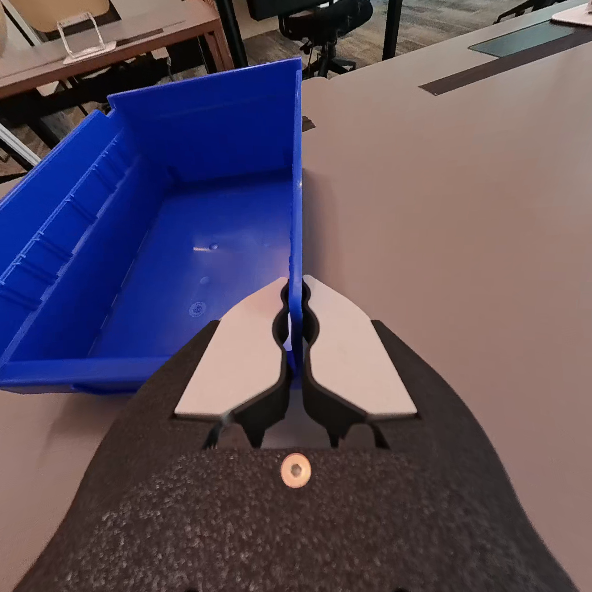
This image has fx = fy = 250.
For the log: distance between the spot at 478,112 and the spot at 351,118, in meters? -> 0.17 m
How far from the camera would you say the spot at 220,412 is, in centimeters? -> 6 cm
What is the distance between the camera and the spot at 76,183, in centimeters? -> 22 cm
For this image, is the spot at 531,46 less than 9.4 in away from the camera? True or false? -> False
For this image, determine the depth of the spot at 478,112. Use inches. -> 14 in
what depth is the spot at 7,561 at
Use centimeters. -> 15 cm
